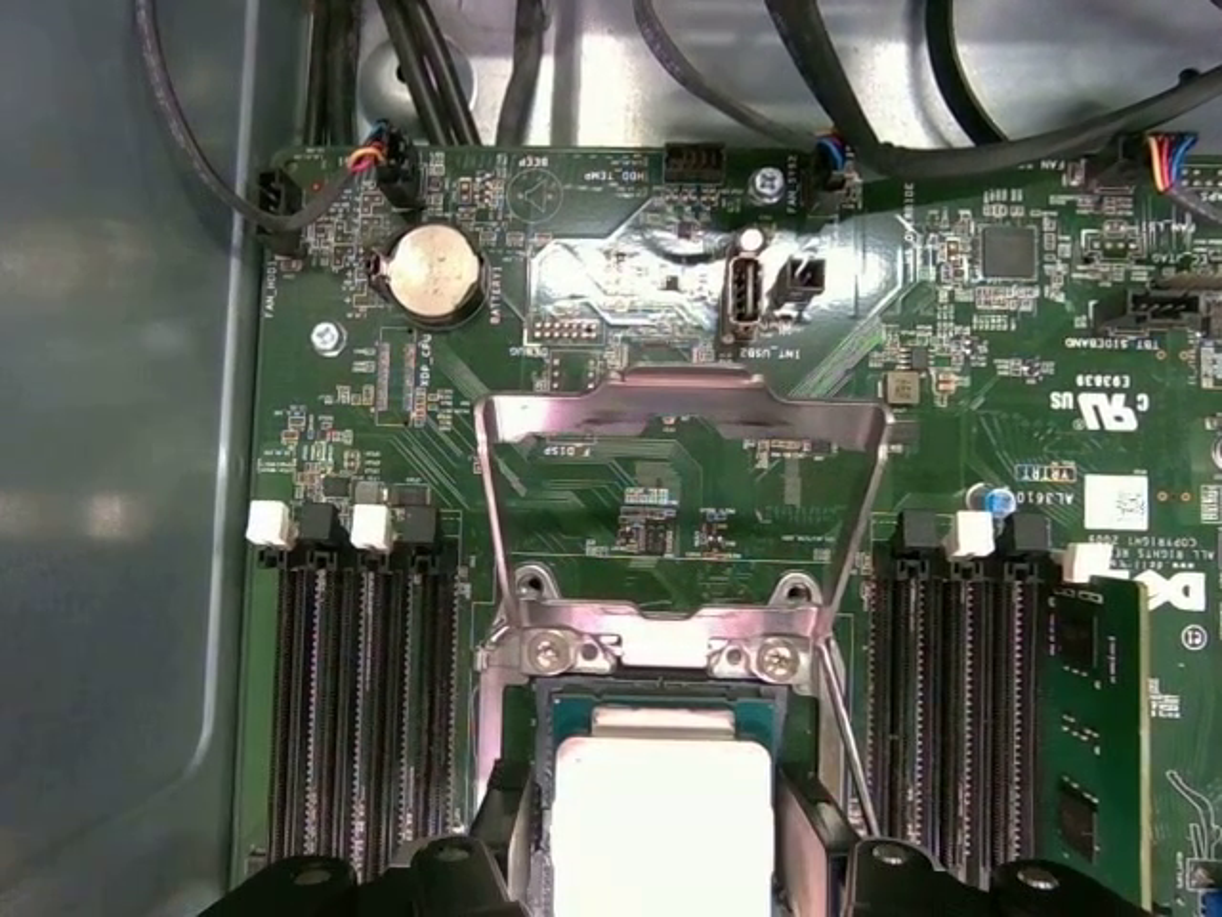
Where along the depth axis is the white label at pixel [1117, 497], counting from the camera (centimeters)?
It's roughly 15.7 cm from the lens.
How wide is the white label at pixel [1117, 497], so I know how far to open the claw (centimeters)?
1.3 cm
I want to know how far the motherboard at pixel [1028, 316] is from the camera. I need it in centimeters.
16.0 cm.
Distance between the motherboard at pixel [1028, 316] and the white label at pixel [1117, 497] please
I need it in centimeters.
~4.2 cm
